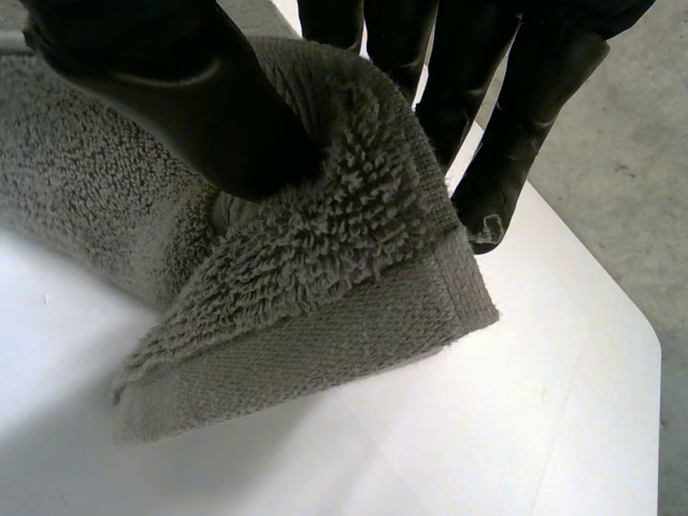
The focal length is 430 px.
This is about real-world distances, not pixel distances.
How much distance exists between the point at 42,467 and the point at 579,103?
691mm

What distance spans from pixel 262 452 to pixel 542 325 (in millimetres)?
336

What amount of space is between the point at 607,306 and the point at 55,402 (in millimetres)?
624

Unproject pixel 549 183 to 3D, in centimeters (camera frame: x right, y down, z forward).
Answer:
(32.4, -11.0, 65.2)

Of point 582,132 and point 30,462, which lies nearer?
point 30,462

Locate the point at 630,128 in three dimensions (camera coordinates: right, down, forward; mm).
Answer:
(394, -171, 569)

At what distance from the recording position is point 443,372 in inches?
12.42

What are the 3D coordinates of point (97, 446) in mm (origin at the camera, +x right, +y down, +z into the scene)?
(-104, 83, 180)

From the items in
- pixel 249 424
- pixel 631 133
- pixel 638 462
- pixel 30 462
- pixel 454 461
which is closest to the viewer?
pixel 30 462

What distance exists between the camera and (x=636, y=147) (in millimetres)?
572

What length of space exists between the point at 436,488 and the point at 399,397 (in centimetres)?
5.8

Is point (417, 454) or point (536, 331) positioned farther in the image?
point (536, 331)

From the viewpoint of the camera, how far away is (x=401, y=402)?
0.279 metres

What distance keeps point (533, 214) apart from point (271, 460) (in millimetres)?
518

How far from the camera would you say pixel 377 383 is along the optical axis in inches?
10.91

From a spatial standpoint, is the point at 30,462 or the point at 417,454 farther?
the point at 417,454

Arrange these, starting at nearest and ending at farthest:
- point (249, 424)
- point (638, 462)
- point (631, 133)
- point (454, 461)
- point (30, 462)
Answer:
point (30, 462) → point (249, 424) → point (454, 461) → point (638, 462) → point (631, 133)

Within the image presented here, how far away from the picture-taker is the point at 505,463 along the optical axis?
0.305 m

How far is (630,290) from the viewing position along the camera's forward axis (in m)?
0.641

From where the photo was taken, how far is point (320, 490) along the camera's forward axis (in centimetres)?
22.0

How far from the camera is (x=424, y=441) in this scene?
27.3cm

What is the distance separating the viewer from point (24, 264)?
0.200 metres

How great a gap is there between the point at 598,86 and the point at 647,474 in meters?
0.478
